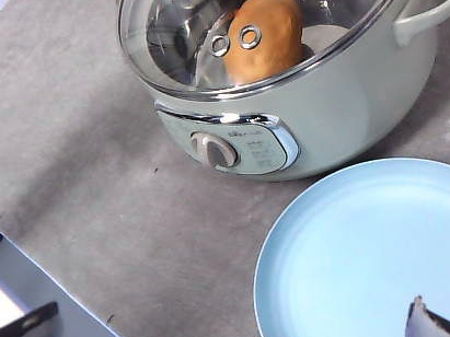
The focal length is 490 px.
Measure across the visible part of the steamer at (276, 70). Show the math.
True span ≈ 23.6 cm
Opposite edges: (134, 70), (430, 70)
Apparent span = 430 − 134 = 296 px
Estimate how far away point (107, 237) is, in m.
0.503
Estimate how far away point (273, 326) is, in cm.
38.0
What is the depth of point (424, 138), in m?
0.417
